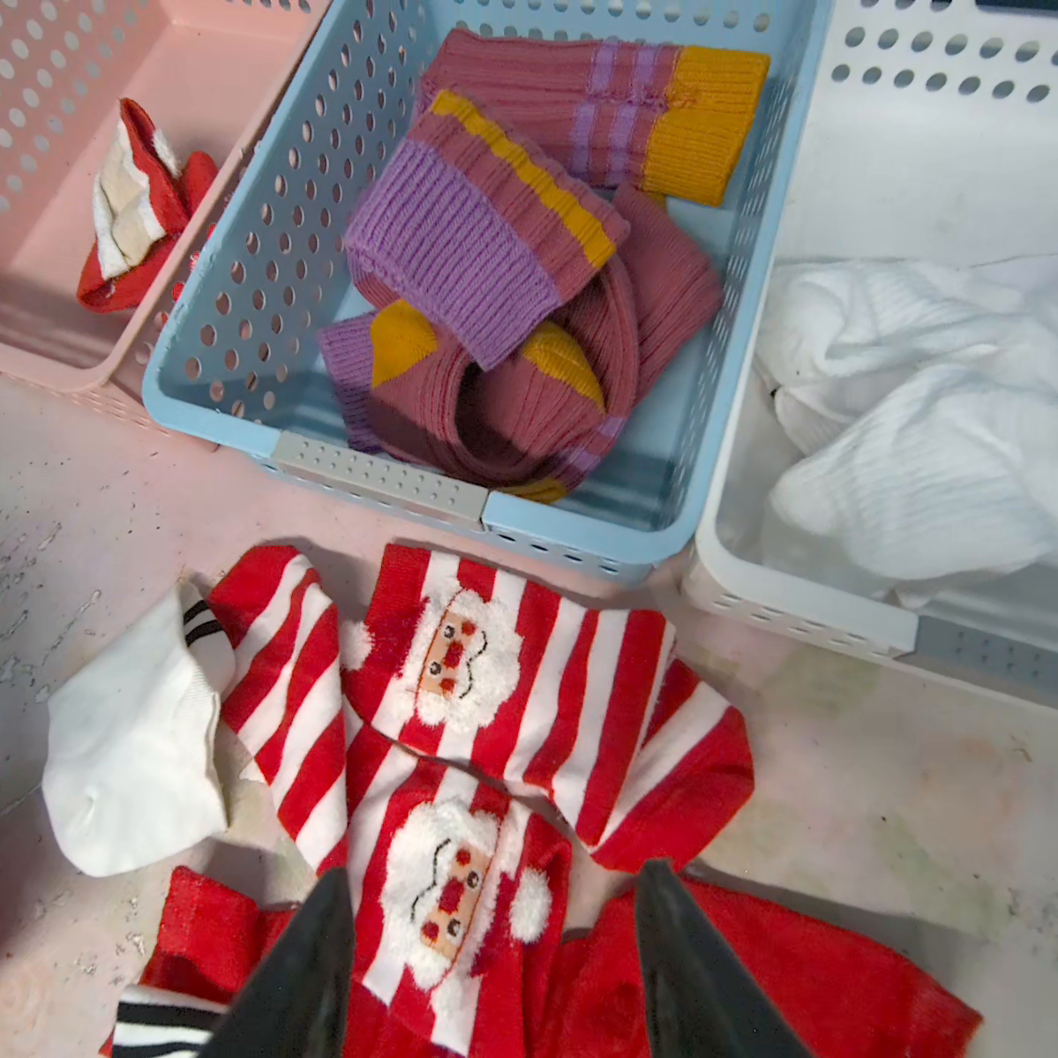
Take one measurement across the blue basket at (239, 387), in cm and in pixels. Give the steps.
Real size ≈ 21.3 cm
Edges: (256, 147), (760, 302)
Size in the image = √((760 − 256)² + (302 − 147)²) = 527 px
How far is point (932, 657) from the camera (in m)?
0.17
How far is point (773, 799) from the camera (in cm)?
24.0
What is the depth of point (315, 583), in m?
0.26
